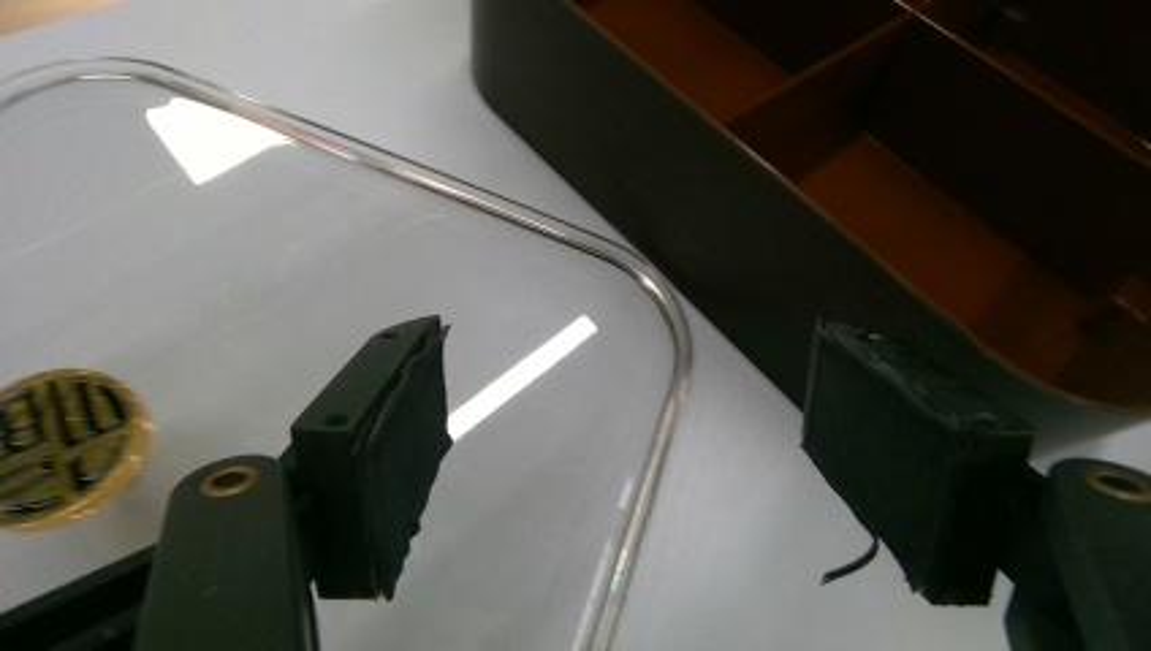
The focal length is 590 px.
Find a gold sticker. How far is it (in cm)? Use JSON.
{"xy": [61, 443], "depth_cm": 11.9}
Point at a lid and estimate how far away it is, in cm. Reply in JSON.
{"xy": [275, 272], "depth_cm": 18.3}
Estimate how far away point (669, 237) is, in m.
0.188
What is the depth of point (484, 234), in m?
0.201
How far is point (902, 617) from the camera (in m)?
0.159
